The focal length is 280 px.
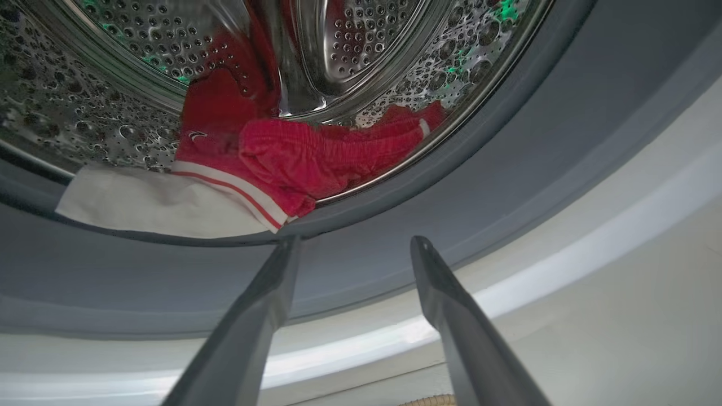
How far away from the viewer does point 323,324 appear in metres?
0.172

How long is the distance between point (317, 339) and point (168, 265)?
0.100 metres

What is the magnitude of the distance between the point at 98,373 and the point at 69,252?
6.4 cm

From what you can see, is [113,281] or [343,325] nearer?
[113,281]

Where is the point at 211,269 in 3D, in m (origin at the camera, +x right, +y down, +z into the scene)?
(-0.079, 0.027, 0.146)

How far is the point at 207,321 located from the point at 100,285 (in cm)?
5.0

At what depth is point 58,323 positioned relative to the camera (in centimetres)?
10.5

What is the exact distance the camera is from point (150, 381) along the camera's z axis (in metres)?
0.157

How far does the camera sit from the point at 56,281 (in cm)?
11.4

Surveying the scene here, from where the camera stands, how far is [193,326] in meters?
0.126

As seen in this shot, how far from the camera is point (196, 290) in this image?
13.2 cm

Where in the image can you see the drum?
(366, 50)

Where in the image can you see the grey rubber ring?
(507, 169)

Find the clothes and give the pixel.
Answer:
[316,158]

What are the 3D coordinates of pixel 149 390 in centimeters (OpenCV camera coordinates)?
(-12.5, 10.3, 15.9)

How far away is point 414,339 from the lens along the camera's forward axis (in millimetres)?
191

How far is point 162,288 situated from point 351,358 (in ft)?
0.416

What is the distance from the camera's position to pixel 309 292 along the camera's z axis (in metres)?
0.134
